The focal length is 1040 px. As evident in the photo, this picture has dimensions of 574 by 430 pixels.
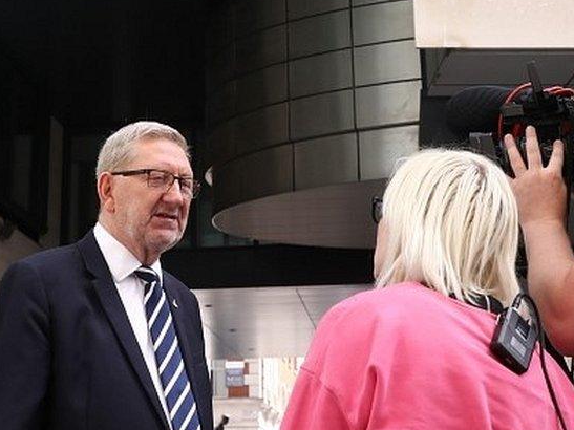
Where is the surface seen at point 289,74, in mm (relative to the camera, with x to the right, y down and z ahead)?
(26, -1628, 12087)

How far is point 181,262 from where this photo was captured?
1679 cm

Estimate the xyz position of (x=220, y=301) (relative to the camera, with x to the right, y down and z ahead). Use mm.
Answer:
(-1107, 1452, 17377)

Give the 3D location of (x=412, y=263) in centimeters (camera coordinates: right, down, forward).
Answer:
(21, 8, 170)

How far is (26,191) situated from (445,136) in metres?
7.98

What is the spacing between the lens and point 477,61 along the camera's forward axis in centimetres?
983

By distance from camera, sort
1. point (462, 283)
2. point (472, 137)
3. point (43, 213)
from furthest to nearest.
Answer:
point (43, 213), point (472, 137), point (462, 283)

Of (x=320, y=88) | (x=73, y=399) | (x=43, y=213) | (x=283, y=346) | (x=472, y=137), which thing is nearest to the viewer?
(x=472, y=137)

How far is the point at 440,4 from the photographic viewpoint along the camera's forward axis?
31.6ft

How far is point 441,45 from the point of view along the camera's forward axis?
374 inches

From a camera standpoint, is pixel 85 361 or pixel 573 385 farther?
pixel 85 361

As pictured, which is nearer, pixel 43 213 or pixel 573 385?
pixel 573 385

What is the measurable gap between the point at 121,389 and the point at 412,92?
30.6 feet

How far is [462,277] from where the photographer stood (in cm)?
171

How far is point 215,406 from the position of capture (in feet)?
148

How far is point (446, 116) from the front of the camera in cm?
238

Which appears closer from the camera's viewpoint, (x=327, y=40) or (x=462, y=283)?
(x=462, y=283)

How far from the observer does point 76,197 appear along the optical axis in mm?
18084

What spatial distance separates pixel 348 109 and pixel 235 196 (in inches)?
75.6

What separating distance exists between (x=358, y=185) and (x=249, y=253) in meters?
5.24

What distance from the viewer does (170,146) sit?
3280mm

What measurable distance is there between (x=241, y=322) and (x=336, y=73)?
27.8 feet

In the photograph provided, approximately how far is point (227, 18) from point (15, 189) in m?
4.73
